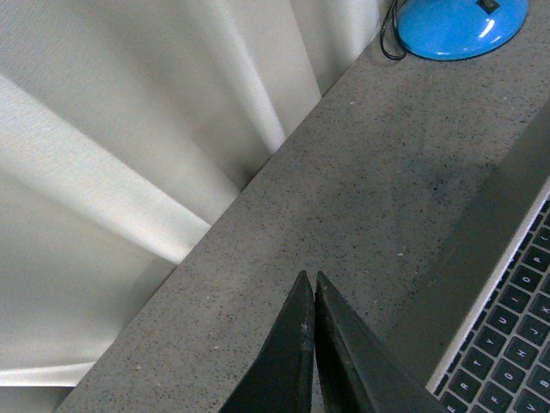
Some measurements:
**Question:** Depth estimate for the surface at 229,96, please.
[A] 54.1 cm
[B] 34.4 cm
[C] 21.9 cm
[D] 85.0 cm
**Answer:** B

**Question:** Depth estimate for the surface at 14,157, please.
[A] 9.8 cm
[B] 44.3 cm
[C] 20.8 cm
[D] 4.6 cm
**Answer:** C

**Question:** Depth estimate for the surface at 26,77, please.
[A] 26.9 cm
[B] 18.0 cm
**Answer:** B

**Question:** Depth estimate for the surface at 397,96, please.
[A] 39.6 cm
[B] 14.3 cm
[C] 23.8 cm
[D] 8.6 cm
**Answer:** A

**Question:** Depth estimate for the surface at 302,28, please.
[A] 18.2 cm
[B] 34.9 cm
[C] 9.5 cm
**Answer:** B

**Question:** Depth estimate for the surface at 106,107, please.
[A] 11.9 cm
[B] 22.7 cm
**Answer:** B

